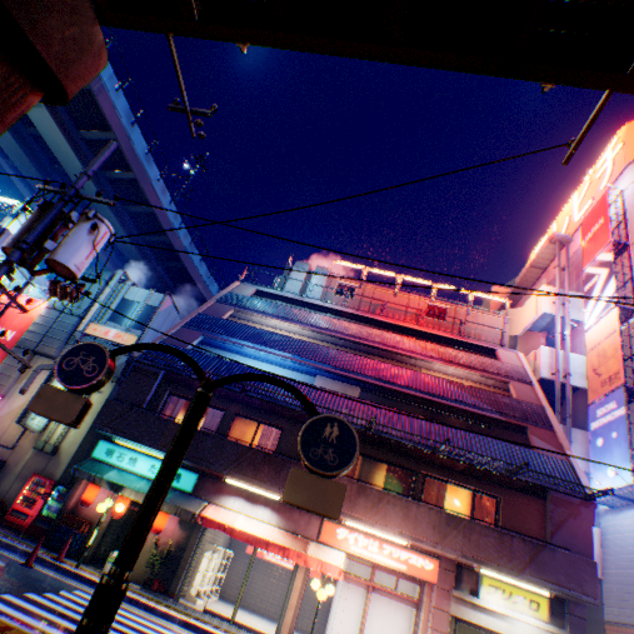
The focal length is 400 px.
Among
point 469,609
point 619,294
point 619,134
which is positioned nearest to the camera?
point 469,609

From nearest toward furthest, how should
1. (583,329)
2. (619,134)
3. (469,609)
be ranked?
(469,609) → (583,329) → (619,134)

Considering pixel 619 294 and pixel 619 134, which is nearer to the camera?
pixel 619 294

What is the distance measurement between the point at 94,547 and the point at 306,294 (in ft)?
57.6

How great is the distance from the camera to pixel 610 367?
2007 cm

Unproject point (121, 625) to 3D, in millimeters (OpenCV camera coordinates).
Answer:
(-4509, 7140, 8498)

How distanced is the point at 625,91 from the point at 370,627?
1764 centimetres

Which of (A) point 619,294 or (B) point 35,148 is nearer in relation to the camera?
(A) point 619,294

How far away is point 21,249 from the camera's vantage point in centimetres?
842

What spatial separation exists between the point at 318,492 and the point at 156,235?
3942cm

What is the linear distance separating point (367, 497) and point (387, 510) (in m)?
0.76

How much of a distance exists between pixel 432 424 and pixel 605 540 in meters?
10.0

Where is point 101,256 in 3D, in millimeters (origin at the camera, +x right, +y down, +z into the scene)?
(-22913, -6245, 41130)

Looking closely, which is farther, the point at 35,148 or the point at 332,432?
the point at 35,148

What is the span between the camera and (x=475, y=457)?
14.7 m

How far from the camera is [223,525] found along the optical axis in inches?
516

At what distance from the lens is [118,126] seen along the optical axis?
1163 inches

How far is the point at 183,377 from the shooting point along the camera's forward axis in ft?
53.0

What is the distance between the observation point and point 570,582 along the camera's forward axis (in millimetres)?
12496

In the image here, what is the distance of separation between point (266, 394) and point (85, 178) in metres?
9.61

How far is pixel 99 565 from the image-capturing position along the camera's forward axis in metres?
13.7

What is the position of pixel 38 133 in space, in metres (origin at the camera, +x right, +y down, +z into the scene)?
(-22.31, -14.55, 31.08)

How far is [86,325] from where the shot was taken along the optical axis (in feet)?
65.4
